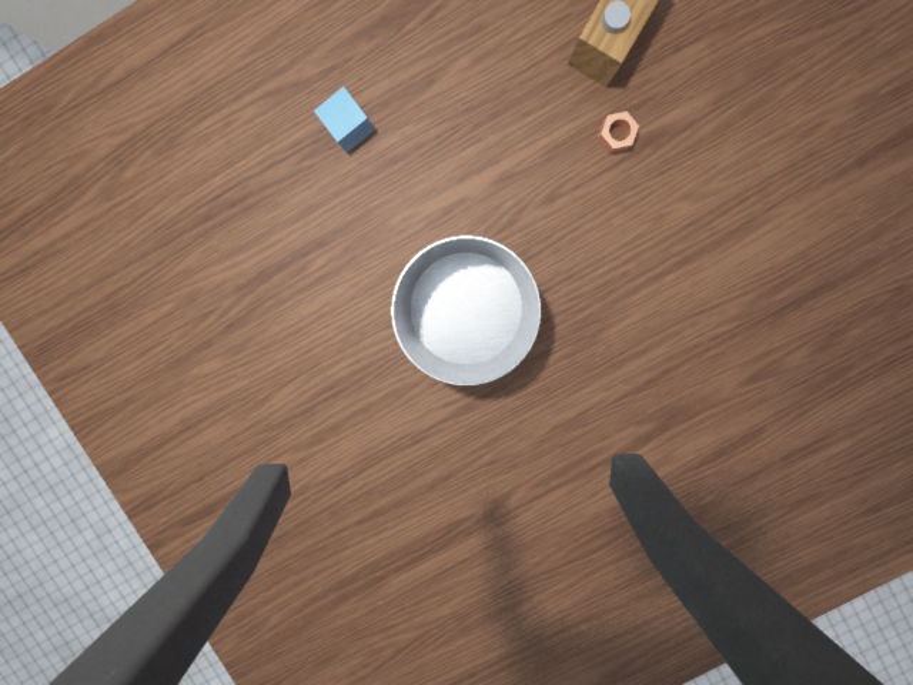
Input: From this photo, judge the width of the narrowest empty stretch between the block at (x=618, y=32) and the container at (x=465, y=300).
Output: 6.2 inches
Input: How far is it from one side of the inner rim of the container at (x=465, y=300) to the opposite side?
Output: 3.9 inches
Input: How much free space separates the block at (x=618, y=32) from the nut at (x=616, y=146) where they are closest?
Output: 1.0 inches
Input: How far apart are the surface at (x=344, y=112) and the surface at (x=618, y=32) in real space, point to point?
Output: 8.1 inches
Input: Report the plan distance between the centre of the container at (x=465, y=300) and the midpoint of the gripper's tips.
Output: 1.4 inches
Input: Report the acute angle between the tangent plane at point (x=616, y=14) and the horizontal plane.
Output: 0 degrees
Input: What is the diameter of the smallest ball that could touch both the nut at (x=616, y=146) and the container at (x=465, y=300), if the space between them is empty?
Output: 4.8 inches
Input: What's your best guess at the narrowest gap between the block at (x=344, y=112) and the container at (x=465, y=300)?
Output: 4.4 inches
